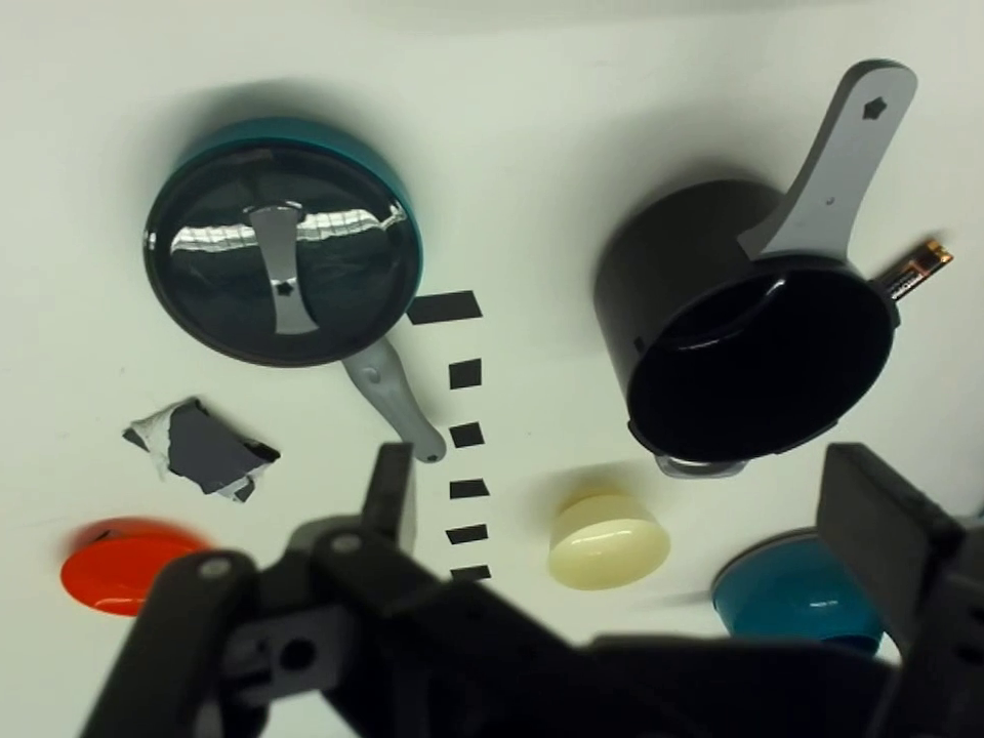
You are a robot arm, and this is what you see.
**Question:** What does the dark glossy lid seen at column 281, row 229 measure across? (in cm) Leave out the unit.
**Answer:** 11.2

